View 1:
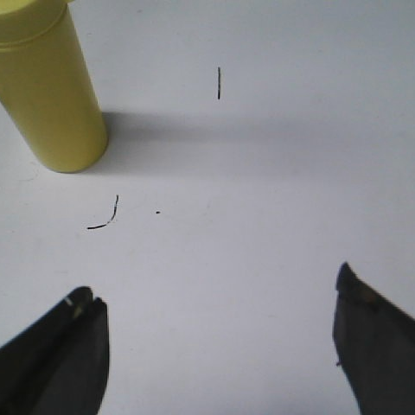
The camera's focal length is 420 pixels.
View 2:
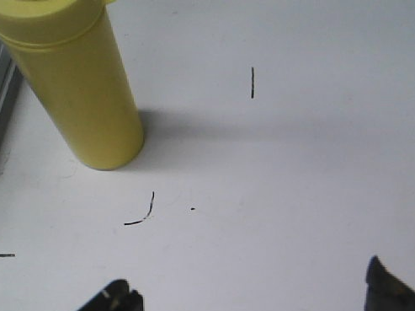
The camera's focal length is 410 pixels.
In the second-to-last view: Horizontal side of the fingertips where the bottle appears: left
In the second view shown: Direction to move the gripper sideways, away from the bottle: right.
